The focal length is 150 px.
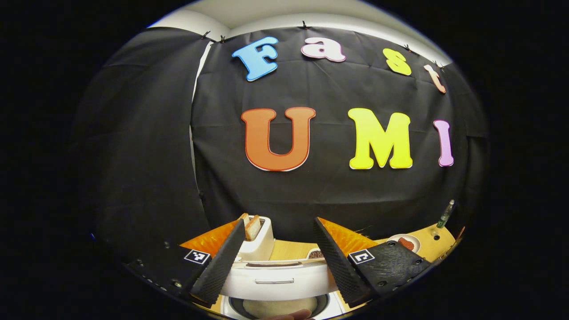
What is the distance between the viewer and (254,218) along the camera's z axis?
0.418m

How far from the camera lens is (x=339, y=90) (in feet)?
1.737

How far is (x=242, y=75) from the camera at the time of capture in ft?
1.887

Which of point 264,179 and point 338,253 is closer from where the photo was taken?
point 338,253

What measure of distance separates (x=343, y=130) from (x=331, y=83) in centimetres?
25.9

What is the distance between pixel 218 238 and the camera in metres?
0.096

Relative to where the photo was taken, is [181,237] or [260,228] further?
[181,237]

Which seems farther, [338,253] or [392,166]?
[392,166]

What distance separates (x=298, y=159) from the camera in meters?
0.578

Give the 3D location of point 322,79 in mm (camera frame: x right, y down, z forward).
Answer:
(180, -430, 534)

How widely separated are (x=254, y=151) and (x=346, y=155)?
0.388 m

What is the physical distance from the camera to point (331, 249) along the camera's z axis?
0.085m

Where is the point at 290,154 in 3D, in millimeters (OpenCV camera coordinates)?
(29, -35, 580)

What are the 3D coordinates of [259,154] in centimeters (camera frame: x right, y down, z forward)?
(-10.4, -3.8, 59.4)

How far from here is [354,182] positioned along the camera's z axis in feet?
1.809

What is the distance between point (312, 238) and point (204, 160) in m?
0.680

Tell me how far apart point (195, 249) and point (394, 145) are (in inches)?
29.34

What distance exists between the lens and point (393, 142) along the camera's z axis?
50.8cm

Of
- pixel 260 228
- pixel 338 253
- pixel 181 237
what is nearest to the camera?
pixel 338 253

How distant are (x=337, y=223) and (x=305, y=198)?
217 mm

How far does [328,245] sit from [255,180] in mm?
533

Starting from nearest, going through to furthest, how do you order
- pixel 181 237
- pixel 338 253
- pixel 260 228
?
pixel 338 253
pixel 260 228
pixel 181 237

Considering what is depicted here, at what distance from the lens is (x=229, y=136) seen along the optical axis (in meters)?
0.597
